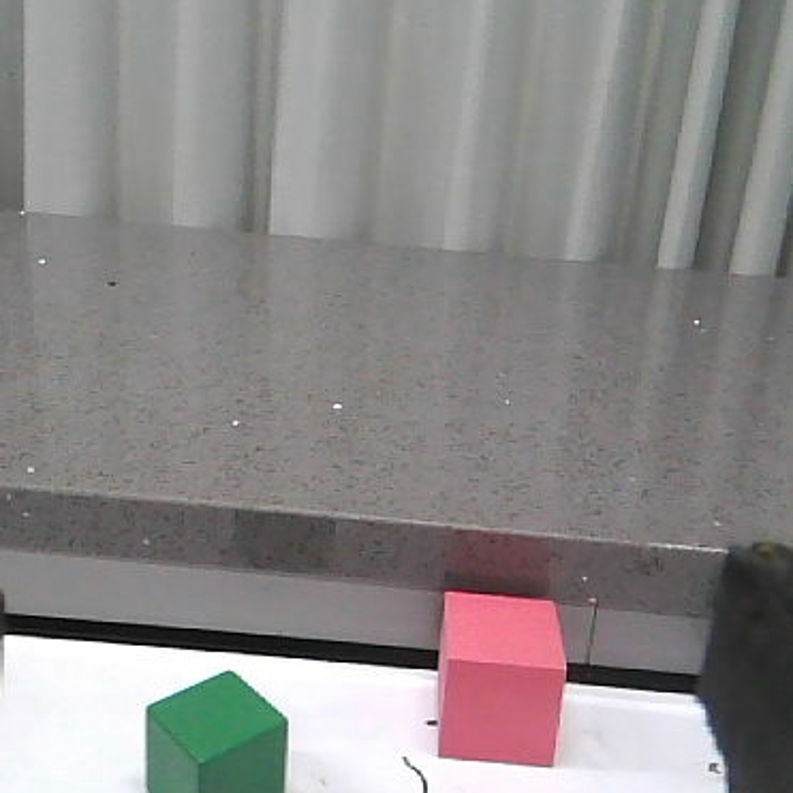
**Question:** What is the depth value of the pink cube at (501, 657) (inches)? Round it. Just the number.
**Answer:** 21

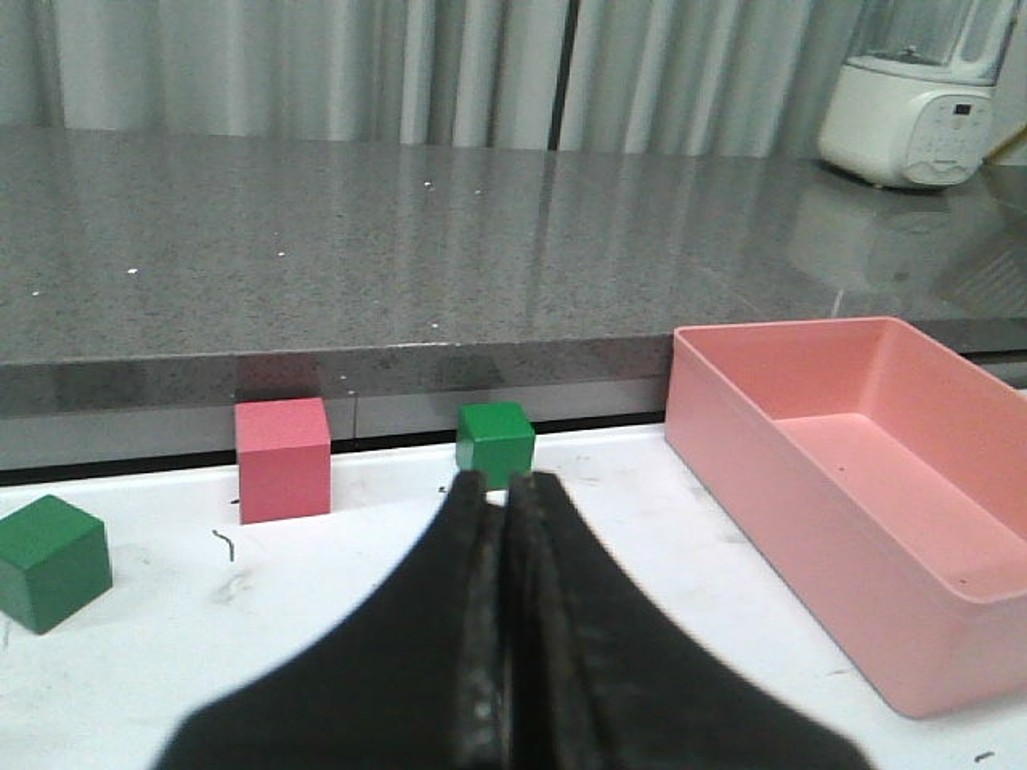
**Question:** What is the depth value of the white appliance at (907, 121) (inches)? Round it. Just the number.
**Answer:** 46

